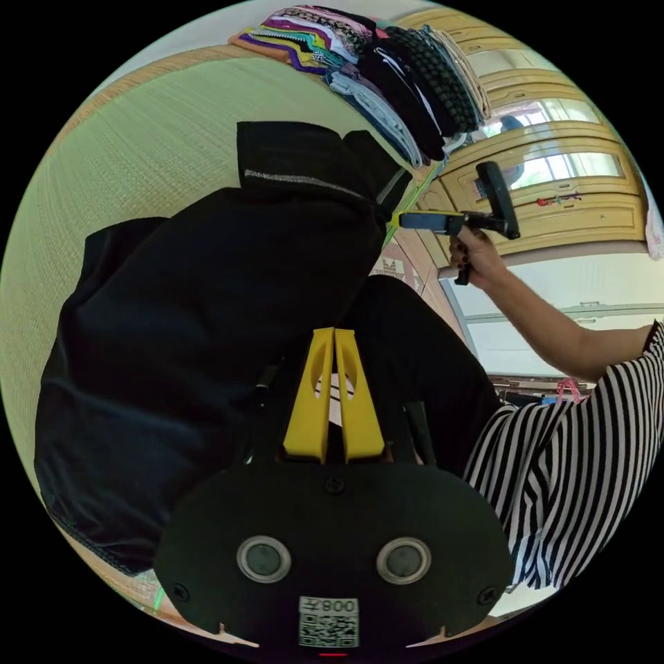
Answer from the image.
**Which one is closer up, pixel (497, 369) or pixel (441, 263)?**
pixel (441, 263)

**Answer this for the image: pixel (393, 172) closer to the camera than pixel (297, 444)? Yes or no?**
no

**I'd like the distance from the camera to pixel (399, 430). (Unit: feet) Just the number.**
0.2

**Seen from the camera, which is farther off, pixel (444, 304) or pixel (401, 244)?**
pixel (444, 304)

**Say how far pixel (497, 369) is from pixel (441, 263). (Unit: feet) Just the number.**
8.4

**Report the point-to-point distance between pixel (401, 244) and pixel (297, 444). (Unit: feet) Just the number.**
6.1

